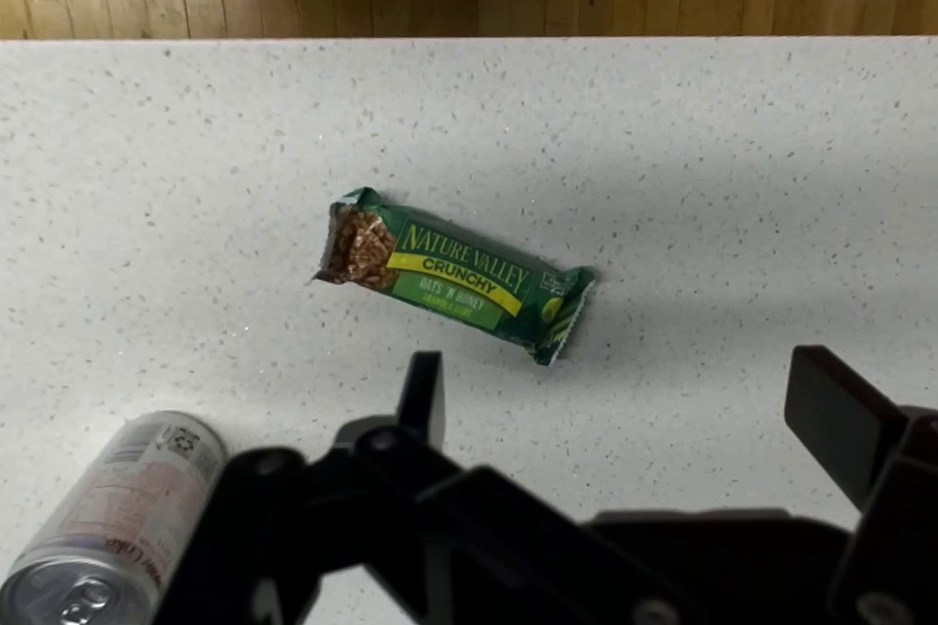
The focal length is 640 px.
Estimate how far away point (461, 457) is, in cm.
36.1
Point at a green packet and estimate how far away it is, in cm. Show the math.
Position in the image: (397, 252)
Edge pixels: (330, 230), (574, 320)
Size in pixels = sqrt((574 - 330)**2 + (320 - 230)**2) = 260 px
Real size ~ 12.8 cm
Distance from the camera = focal length * real size / size in pixels = 640 * 12.8 / 260 = 31.5 cm
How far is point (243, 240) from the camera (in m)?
0.30
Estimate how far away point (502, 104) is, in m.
0.30
